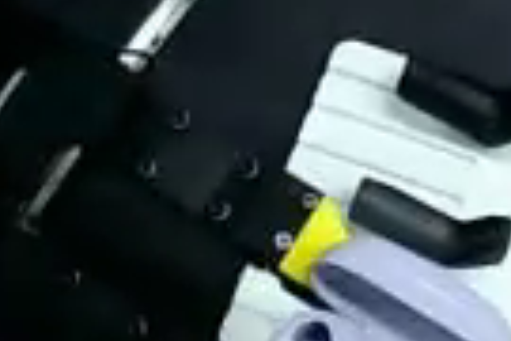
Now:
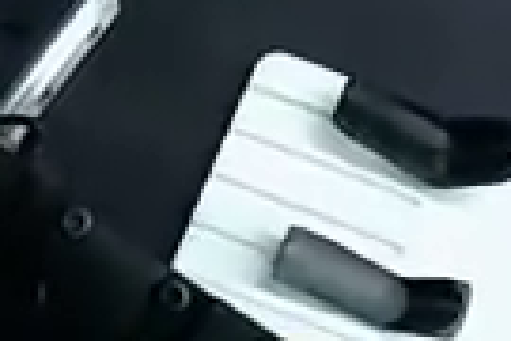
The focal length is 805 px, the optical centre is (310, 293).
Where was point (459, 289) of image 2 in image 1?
[505, 223]
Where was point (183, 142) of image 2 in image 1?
[274, 115]
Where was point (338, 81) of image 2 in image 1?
[400, 60]
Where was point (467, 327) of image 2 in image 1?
out of view
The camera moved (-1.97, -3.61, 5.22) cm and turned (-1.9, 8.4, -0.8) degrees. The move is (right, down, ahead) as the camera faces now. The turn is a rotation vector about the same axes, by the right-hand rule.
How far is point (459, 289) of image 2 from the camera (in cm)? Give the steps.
Match in image 1: (505, 223)
Lens distortion: small
Without the rotation = (505, 223) rotated by (1.9, -8.4, 0.8) degrees = (385, 200)
Parallax in y = 200 − 289 = -89 px
Pixels from centre = 200 − 293 = -93 px
Depth = (focal length × move down − pixels from centre × move ahead) ÷ parallax = (805 × (-3.61) − (-93) × 5.22) ÷ (-89) = (-2906.05 − (-485.46)) ÷ (-89) = -2420.59 ÷ (-89) = 27.2 cm
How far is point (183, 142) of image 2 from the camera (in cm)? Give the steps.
Match in image 1: (274, 115)
Lens distortion: small
Without the rotation = (274, 115) rotated by (1.9, -8.4, 0.8) degrees = (156, 82)
Parallax in y = 82 − 142 = -60 px
Pixels from centre = 82 − 293 = -211 px
Depth = (focal length × move down − pixels from centre × move ahead) ÷ parallax = (805 × (-3.61) − (-211) × 5.22) ÷ (-60) = (-2906.05 − (-1101.42)) ÷ (-60) = -1804.63 ÷ (-60) = 30.1 cm
